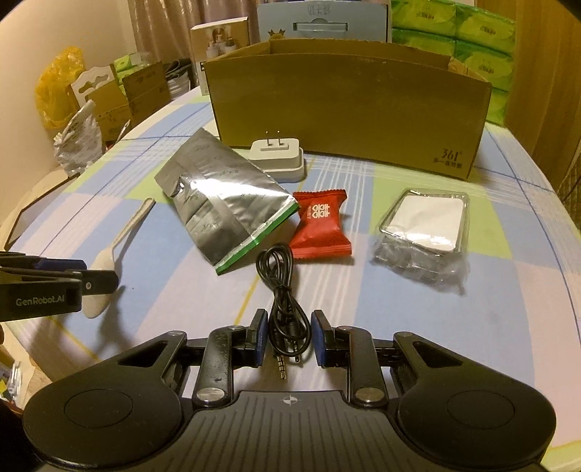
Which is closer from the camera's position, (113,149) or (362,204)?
(362,204)

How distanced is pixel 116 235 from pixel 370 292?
0.255m

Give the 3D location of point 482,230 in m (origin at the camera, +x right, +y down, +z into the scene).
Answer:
(0.192, -0.021, 0.222)

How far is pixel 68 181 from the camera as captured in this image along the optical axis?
0.739m

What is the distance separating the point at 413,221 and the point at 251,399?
177 millimetres

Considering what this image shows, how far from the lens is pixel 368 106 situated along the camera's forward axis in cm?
25.7

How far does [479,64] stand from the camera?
33.5 cm

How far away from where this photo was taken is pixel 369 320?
172mm

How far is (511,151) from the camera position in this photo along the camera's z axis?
33.8 centimetres

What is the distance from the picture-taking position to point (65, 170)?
841mm

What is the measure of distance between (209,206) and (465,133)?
0.914 ft

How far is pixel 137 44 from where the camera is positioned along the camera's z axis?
1.287 m

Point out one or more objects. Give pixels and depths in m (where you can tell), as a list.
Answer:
- red sachet [321, 225]: 0.205 m
- box [349, 109]: 0.267 m
- clear packet [425, 232]
- white plug [277, 155]: 0.277 m
- coiled black cable [281, 290]
- foil pouch [222, 203]: 0.209 m

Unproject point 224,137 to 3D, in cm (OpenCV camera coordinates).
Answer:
(-9.0, -15.9, 34.8)

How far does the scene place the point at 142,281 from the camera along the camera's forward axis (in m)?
0.206

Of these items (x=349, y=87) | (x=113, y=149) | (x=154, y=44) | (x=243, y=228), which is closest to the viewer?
(x=243, y=228)

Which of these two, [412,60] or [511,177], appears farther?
[412,60]

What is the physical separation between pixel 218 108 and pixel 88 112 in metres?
1.016
